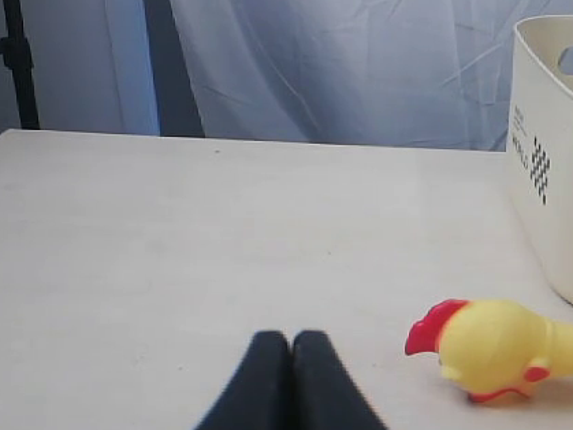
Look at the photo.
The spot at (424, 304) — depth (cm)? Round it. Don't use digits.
Forty-six centimetres.
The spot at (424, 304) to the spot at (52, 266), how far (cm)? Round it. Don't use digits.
Twenty-eight centimetres.
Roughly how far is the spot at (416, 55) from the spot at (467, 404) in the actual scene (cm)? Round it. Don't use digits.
Fifty-three centimetres.
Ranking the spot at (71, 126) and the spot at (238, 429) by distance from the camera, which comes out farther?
The spot at (71, 126).
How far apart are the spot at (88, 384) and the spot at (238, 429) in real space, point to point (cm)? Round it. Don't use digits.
Thirty-four centimetres.
